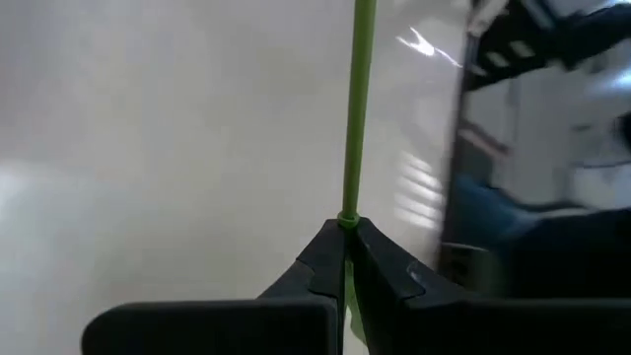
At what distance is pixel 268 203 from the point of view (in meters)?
0.250

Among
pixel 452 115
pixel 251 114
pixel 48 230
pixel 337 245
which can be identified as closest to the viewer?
pixel 337 245

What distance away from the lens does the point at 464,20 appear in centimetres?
43.7

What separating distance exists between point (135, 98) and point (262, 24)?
121mm

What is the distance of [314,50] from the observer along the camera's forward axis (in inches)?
11.46

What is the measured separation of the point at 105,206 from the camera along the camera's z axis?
7.57 inches

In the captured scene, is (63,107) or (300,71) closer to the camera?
(63,107)

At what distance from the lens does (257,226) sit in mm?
243

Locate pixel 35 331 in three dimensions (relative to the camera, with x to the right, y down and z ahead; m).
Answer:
(-0.151, 0.081, 0.169)

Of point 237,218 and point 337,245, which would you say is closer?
point 337,245

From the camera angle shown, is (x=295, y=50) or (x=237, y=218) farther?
(x=295, y=50)

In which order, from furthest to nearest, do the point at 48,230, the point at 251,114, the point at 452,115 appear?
the point at 452,115 → the point at 251,114 → the point at 48,230

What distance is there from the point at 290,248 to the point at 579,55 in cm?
61.9

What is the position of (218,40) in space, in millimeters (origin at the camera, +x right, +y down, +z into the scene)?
(-77, -107, 244)

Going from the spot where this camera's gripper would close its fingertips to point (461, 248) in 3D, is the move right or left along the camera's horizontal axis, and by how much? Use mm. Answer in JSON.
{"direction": "right", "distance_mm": 139}

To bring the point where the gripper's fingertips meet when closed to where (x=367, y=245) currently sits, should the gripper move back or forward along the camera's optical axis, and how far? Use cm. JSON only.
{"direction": "back", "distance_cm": 2.5}

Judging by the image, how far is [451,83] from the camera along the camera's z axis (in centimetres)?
40.2

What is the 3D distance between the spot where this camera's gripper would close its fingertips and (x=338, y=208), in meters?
0.175

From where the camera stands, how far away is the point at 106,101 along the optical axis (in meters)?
0.199

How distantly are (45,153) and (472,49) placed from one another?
479 millimetres

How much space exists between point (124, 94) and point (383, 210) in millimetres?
234

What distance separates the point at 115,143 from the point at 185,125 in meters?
0.045

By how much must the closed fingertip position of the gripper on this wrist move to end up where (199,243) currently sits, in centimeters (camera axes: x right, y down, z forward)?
(-9.2, 2.4, 10.9)

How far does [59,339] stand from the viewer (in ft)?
0.569

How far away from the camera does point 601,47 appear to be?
52.4 cm

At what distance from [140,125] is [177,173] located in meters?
0.038

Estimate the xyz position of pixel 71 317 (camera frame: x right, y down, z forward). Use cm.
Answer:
(-13.9, 7.7, 17.7)
